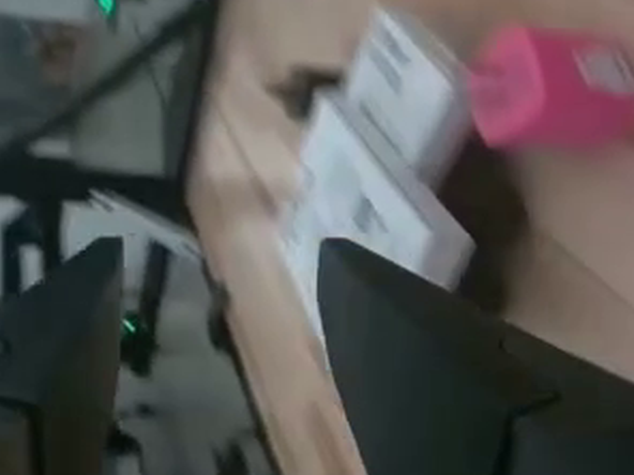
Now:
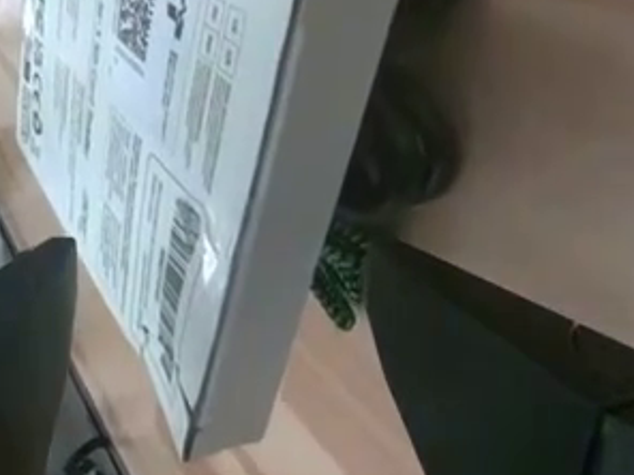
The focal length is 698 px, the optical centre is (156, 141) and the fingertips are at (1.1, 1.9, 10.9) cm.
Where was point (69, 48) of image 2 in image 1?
[323, 208]
